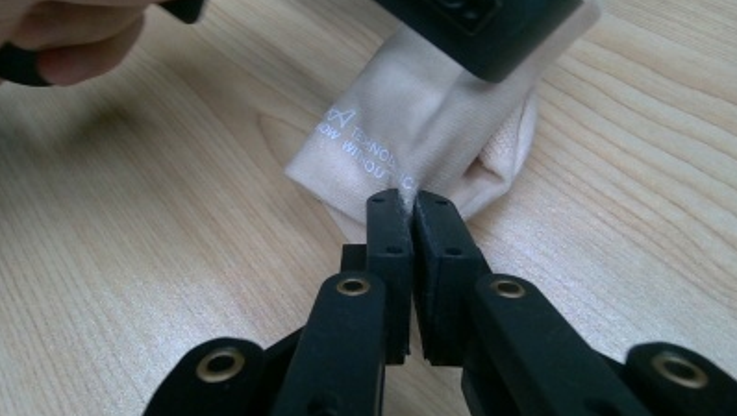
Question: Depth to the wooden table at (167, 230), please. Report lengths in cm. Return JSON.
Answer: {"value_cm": 12.8}

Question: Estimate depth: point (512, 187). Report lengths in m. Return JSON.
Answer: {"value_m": 0.120}

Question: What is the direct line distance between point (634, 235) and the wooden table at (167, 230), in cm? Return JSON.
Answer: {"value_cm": 14.0}

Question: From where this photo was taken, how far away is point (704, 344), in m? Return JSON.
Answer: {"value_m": 0.096}

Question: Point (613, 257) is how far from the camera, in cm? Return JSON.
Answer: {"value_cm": 10.9}

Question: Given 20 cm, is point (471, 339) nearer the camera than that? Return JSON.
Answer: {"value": true}

